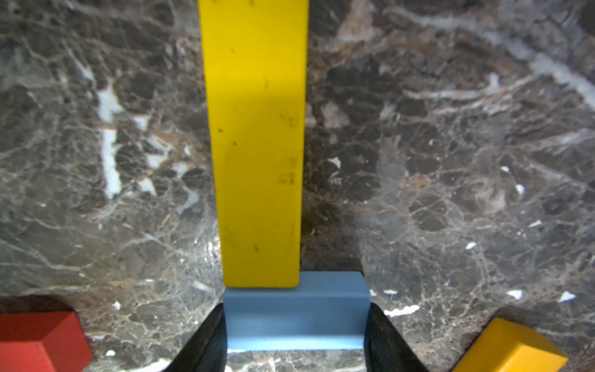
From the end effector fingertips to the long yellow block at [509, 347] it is 0.104 metres.
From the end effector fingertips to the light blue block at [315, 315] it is 0.014 metres.
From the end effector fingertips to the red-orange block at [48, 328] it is 0.110 metres.
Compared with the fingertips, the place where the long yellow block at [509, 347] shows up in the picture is lower.
